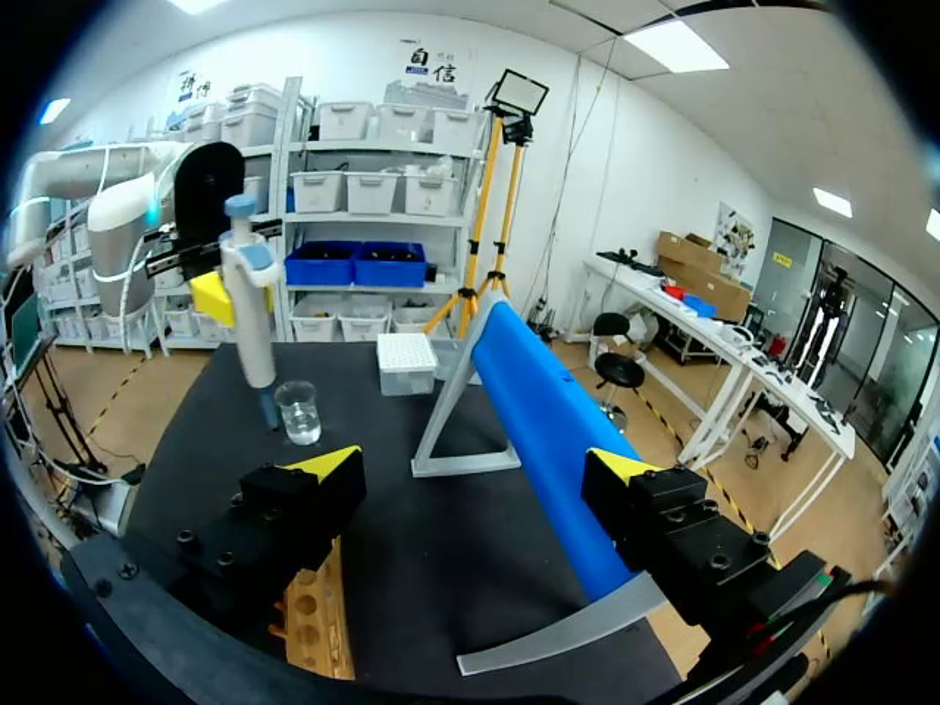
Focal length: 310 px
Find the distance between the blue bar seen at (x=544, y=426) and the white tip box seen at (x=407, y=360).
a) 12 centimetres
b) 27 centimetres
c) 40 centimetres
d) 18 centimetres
c
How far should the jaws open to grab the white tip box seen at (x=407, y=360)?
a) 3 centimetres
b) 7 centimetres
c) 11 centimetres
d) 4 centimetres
c
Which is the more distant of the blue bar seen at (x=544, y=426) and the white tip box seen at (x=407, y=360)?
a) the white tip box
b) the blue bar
a
